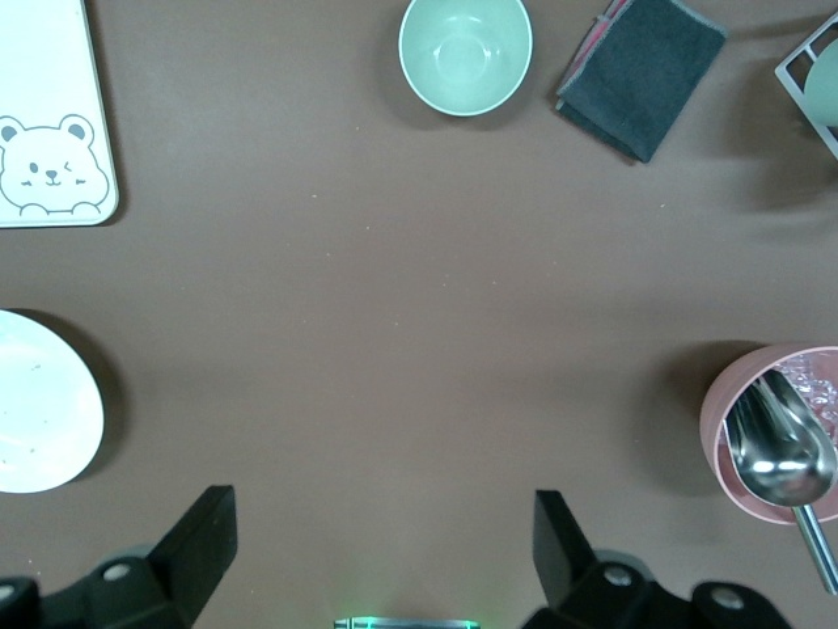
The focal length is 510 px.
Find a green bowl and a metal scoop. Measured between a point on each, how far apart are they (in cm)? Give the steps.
Green bowl: pixel (464, 49), depth ≈ 49.3 cm
Metal scoop: pixel (781, 446), depth ≈ 54.1 cm
Gap across the image ≈ 53.0 cm
Depth gap = 54.1 − 49.3 = 4.8 cm
Distance = √(gap across the image² + depth gap²) = √(53.0² + 4.8²) = 53.2 cm
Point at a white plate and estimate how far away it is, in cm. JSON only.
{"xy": [50, 400], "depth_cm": 58.7}
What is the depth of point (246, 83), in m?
0.513
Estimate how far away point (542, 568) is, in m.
0.136
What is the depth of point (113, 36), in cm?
50.3
